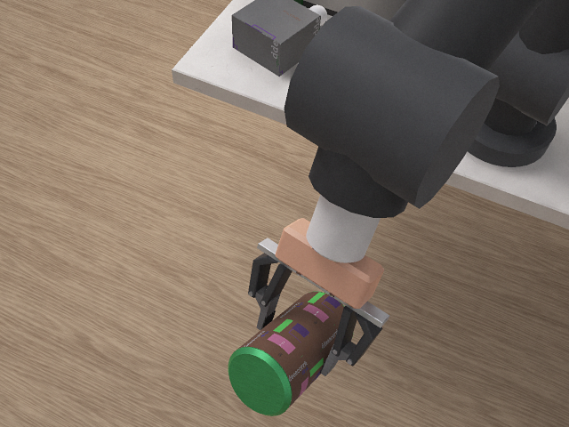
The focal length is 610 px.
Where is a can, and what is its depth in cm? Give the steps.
Position in the image: (285, 354)
Edge pixels: (265, 326), (316, 377)
Size in pixels = √((316 - 265)² + (377 - 326)²) = 72 px
Actual size ≈ 6.3 cm
Distance from the camera = focal length × actual size / size in pixels = 610 × 6.3 / 72 = 53.4 cm
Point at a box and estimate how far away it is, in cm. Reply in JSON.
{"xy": [274, 32], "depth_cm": 86.9}
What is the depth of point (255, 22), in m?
0.880
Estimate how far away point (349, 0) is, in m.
1.003
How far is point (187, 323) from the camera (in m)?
1.443
